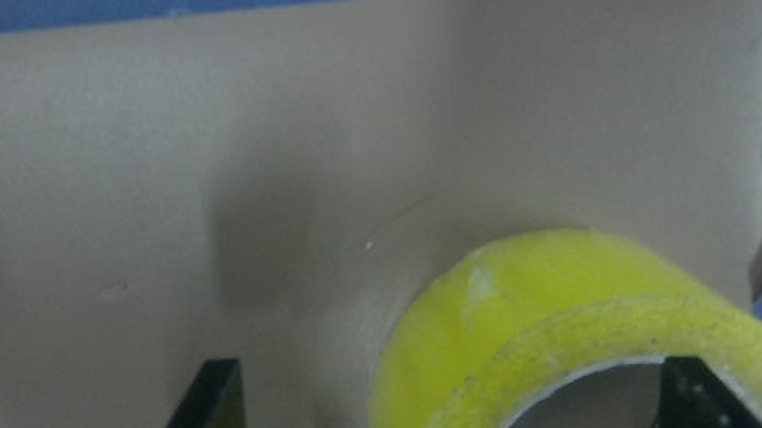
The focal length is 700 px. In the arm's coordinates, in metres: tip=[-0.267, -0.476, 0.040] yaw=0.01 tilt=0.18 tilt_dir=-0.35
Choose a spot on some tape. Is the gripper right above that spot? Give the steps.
Tape: at (539, 312)
Spot straight below the gripper: (450, 375)
Offset right in the image ≈ 0.020 m
Offset up in the image ≈ 0.015 m
Image right, in the arm's axes = (cos(yaw), sin(yaw)) = (cos(0.01), sin(0.01)) = (1.000, 0.010)
Image up, in the arm's axes = (-sin(yaw), cos(yaw)) = (-0.010, 1.000)
Move = offset right × image right + offset up × image up = 0.020 × (1.000, 0.010) + 0.015 × (-0.010, 1.000) = (0.020, 0.015) m
Goal = tip + move = (-0.267, -0.476) + (0.020, 0.015) = (-0.247, -0.461) m
Length of the move = √(0.020² + 0.015²) = 0.025 m
Lined up (within 0.02 m)? 0.025 ≥ 0.02, so no
